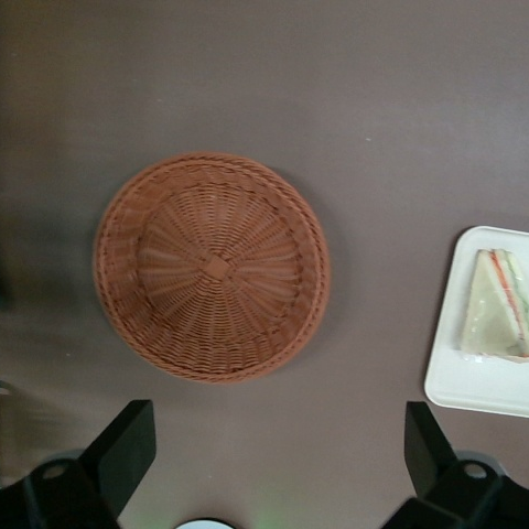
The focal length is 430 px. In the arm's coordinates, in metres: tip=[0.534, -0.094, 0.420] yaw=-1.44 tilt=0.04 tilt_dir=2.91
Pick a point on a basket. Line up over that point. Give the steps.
Basket: pixel (214, 269)
Going straight down, the gripper lands at: (307, 251)
Offset right in the image ≈ -0.125 m
Offset up in the image ≈ -0.027 m
Image right, in the arm's axes = (cos(yaw), sin(yaw)) = (cos(-1.44), sin(-1.44)) = (0.130, -0.991)
Image up, in the arm's axes = (-sin(yaw), cos(yaw)) = (0.991, 0.130)
Move = offset right * image right + offset up * image up = -0.125 * (0.130, -0.991) + (-0.027) * (0.991, 0.130) = (-0.043, 0.120) m
Target = tip + move = (0.534, -0.094) + (-0.043, 0.120) = (0.491, 0.026) m
Length of the move = sqrt((-0.043)^2 + 0.120^2) = 0.127 m
Lined up to begin with (within 0.02 m)? 0.127 >= 0.02, so no
